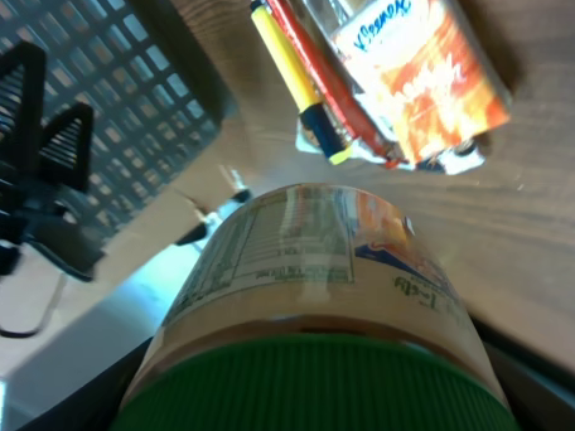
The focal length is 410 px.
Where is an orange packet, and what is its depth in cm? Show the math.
Pixel: (414, 58)
Edges: (371, 95), (474, 38)
Size in the image = sqrt((474 - 371)^2 + (95 - 38)^2) = 118 px
Actual size: about 4.8 cm
Depth = focal length * actual size / size in the image = 410 * 4.8 / 118 = 16.7 cm
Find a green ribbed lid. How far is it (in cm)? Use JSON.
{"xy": [290, 385], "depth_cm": 5.2}
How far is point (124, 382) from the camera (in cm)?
7.0
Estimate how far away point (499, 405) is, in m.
0.063
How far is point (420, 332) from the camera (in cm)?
6.4
